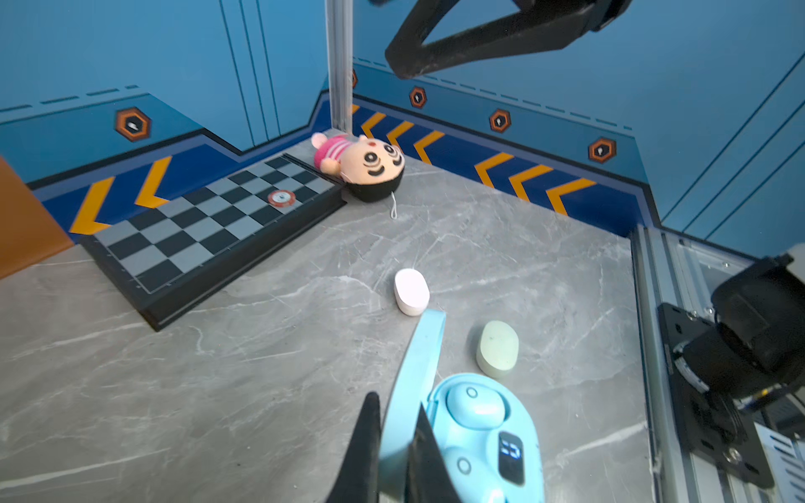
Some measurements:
### Which object is physically narrower, the chessboard @ (172, 254) or the plush toy @ (367, 163)?
the plush toy

### I need the chessboard @ (172, 254) at the plush toy @ (367, 163). Do I move it left or right in the picture?
right

### which way does the chessboard @ (172, 254) need to move to get to the white charging case @ (412, 294)? left or right?
right

